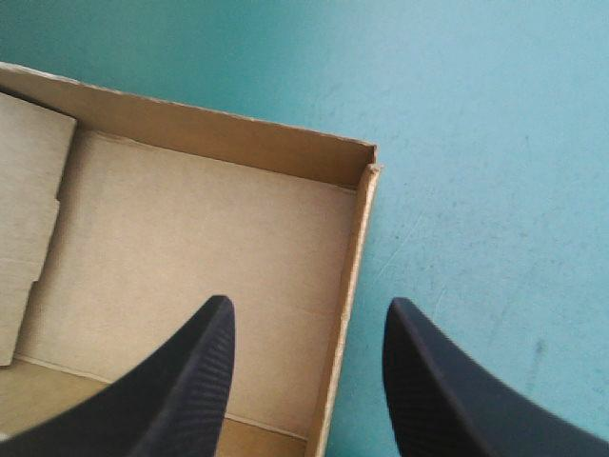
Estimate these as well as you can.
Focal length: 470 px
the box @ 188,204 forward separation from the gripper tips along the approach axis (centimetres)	23.6
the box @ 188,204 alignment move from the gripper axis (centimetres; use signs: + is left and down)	[9.0, 5.3]
